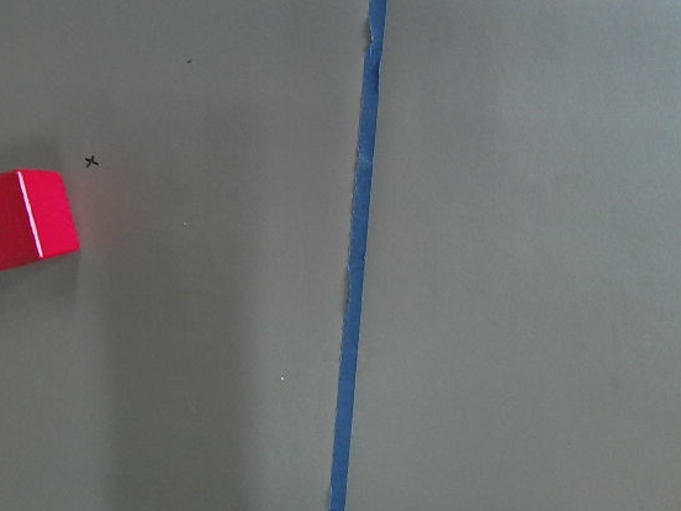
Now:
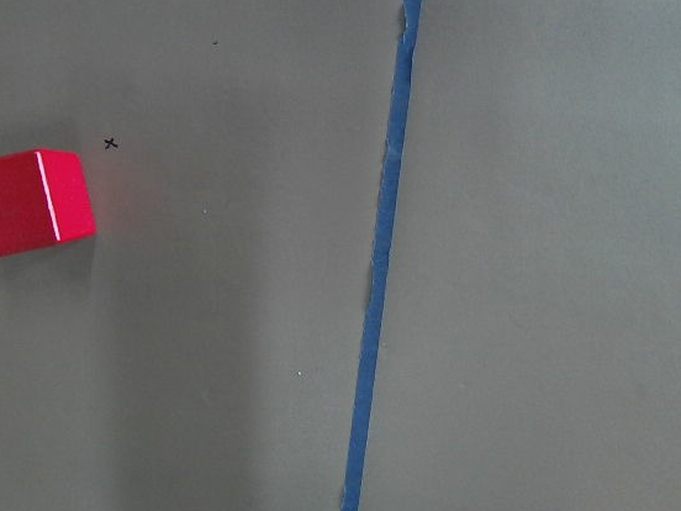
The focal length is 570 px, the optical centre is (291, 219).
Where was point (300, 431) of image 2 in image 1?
[285, 435]
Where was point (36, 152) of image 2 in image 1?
[17, 172]
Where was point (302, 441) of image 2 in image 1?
[287, 445]
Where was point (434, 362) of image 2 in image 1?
[413, 362]
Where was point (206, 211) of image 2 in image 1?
[186, 223]
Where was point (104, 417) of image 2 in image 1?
[93, 429]
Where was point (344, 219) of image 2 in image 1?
[320, 226]
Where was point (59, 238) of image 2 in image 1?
[42, 255]
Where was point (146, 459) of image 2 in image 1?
[135, 469]
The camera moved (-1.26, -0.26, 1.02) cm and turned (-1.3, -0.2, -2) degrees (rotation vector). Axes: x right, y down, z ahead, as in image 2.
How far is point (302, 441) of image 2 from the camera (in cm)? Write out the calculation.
In image 1: (287, 445)
Lens distortion: small
Without the rotation = (287, 445) rotated by (1.3, 0.2, 2) degrees = (281, 430)
Disparity in x = 281 - 302 = -21 px
Pixels from centre = 281 - 291 = -10 px
Depth = (focal length · move right - pixels from centre · move ahead) / disparity = (570 · (-1.26) - (-10) · 1.02) / (-21) = (-718.2 - (-10.2)) / (-21) = -708 / (-21) = 33.7 cm
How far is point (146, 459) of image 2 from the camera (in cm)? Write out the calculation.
In image 1: (135, 469)
Lens distortion: small
Without the rotation = (135, 469) rotated by (1.3, 0.2, 2) degrees = (130, 448)
Disparity in x = 130 - 146 = -16 px
Pixels from centre = 130 - 291 = -161 px
Depth = (focal length · move right - pixels from centre · move ahead) / disparity = (570 · (-1.26) - (-161) · 1.02) / (-16) = (-718.2 - (-164.22)) / (-16) = -553.98 / (-16) = 34.6 cm
